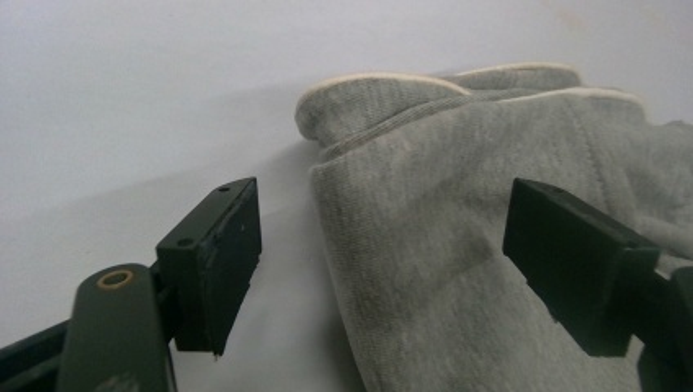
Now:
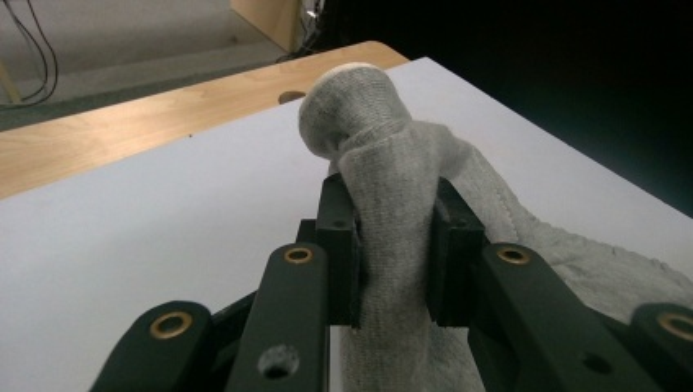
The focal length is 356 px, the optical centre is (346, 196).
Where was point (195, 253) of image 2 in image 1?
[253, 61]
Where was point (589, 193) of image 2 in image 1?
out of view
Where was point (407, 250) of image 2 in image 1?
moved
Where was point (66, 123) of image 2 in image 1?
out of view
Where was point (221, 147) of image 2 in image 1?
out of view
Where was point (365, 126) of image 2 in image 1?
moved
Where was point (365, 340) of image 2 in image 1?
moved
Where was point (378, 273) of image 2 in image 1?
moved
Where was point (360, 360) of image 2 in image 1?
moved
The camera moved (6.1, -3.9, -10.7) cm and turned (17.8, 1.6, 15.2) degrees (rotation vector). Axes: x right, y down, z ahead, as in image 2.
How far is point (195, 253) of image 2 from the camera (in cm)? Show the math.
In image 1: (253, 61)
Lens distortion: small
With the camera's turn undone = (253, 61) rotated by (-17.8, -1.6, -15.2) degrees = (231, 204)
Disparity in y = 204 - 253 = -49 px
Pixels from centre = 204 - 196 = 8 px
Depth = (focal length * move down - pixels from centre * move ahead) / disparity = (356 * (-3.9) - 8 * (-10.7)) / (-49) = (-1388.4 - (-85.6)) / (-49) = -1302.8 / (-49) = 26.6 cm
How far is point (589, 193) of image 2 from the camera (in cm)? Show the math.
In image 1: out of view, so can't triangulate
Depth ~ 41.1 cm
